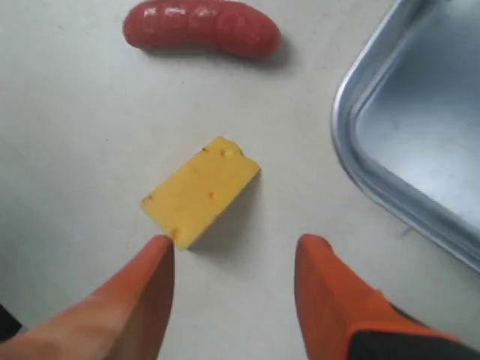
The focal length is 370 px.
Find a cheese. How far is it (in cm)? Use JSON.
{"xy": [201, 191], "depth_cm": 20.5}
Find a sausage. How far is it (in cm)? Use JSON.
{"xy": [203, 29], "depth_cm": 20.8}
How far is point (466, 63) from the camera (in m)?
0.200
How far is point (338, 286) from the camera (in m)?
0.086
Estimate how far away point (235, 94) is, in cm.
23.3
